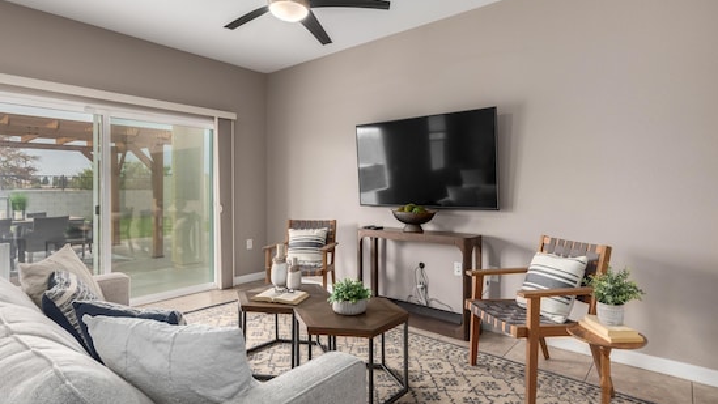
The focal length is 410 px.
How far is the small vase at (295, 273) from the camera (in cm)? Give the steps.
Edge pixels: (296, 257), (293, 290)
Actual size: about 21.3 cm
Size in pixels = sqrt((296 - 293)^2 + (290 - 257)^2) = 33 px
Distance = focal length * actual size / size in pixels = 410 * 21.3 / 33 = 264.6 cm
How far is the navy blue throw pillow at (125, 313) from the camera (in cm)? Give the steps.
Edge pixels: (90, 353), (182, 313)
Actual size: about 32.2 cm
Size in pixels = sqrt((182 - 90)^2 + (353 - 313)^2) = 100 px
Distance = focal length * actual size / size in pixels = 410 * 32.2 / 100 = 132.0 cm
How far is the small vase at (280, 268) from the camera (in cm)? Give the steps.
Edge pixels: (282, 243), (277, 287)
Actual size: about 28.4 cm
Size in pixels = sqrt((282 - 277)^2 + (287 - 243)^2) = 44 px
Distance = focal length * actual size / size in pixels = 410 * 28.4 / 44 = 264.6 cm
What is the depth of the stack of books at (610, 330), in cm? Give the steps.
Edge pixels: (579, 320), (640, 341)
Actual size: about 29.8 cm
Size in pixels = sqrt((640 - 579)^2 + (341 - 320)^2) = 65 px
Distance = focal length * actual size / size in pixels = 410 * 29.8 / 65 = 188.0 cm
